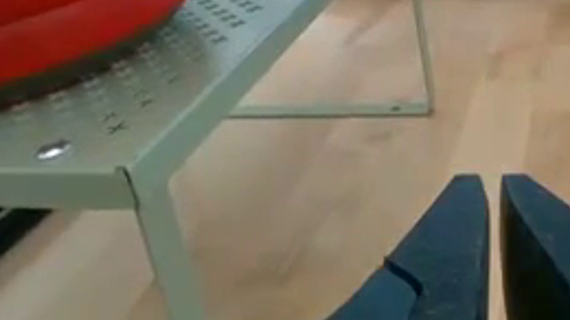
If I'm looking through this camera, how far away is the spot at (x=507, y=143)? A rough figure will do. 45 cm
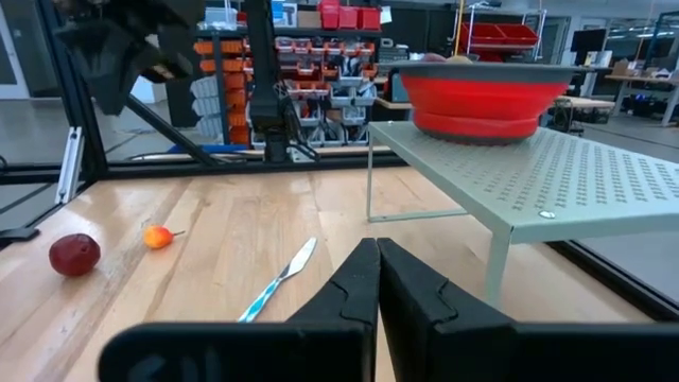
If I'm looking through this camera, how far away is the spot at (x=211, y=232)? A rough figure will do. 49 cm
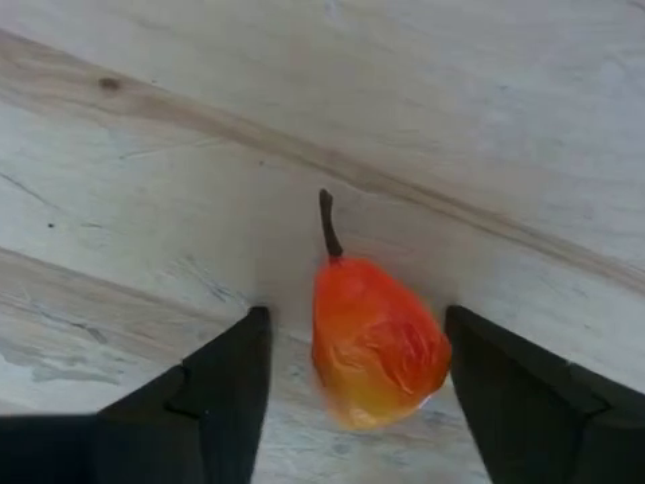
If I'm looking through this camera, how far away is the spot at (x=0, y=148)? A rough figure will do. 9 cm
